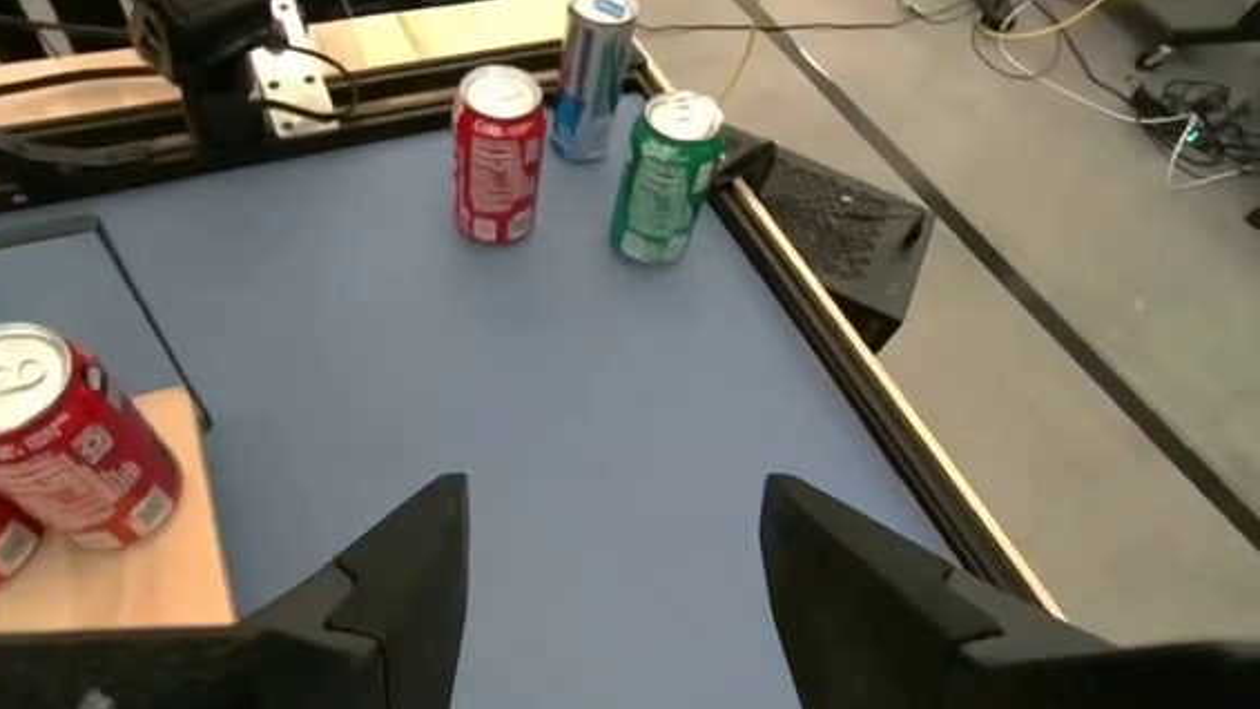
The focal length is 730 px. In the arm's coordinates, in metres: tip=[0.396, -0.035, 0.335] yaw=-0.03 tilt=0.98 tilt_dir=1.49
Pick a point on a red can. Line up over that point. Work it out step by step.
Red can: pixel (34, 422)
Going straight down, the gripper lands: below the picture
Gap right in the picture ≈ -0.204 m
Gap up in the picture ≈ 0.102 m
Picture right, in the arm's axes = (cos(yaw), sin(yaw)) = (cos(-0.03), sin(-0.03)) = (1.000, -0.030)
Picture up, in the arm's axes = (-sin(yaw), cos(yaw)) = (0.030, 1.000)
Move = gap right × picture right + gap up × picture up = -0.204 × (1.000, -0.030) + 0.102 × (0.030, 1.000) = (-0.201, 0.108) m
Goal = tip + move = (0.396, -0.035) + (-0.201, 0.108) = (0.195, 0.073) m
Length of the move = √((-0.201)² + 0.108²) = 0.228 m
Lined up before moving (within 0.02 m)? 0.228 ≥ 0.02, so no
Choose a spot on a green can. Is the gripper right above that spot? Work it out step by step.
Green can: pixel (676, 143)
Going straight down, the gripper lands: below the picture
Gap right in the picture ≈ 0.085 m
Gap up in the picture ≈ 0.368 m
Picture right, in the arm's axes = (cos(yaw), sin(yaw)) = (cos(-0.03), sin(-0.03)) = (1.000, -0.030)
Picture up, in the arm's axes = (-sin(yaw), cos(yaw)) = (0.030, 1.000)
Move = gap right × picture right + gap up × picture up = 0.085 × (1.000, -0.030) + 0.368 × (0.030, 1.000) = (0.096, 0.365) m
Goal = tip + move = (0.396, -0.035) + (0.096, 0.365) = (0.492, 0.330) m
Length of the move = √(0.096² + 0.365²) = 0.377 m
Lined up (within 0.02 m)? 0.377 ≥ 0.02, so no
